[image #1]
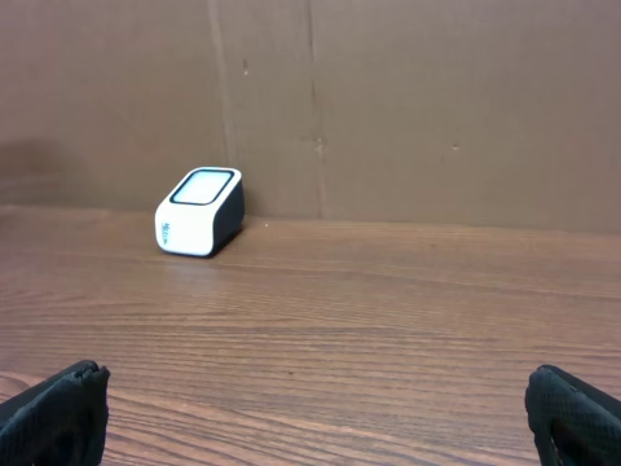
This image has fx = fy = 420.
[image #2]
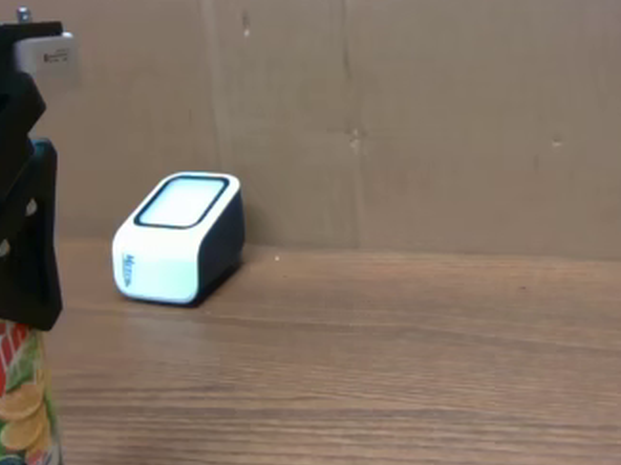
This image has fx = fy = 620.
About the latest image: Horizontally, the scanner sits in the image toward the left.
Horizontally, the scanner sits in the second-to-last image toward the left.
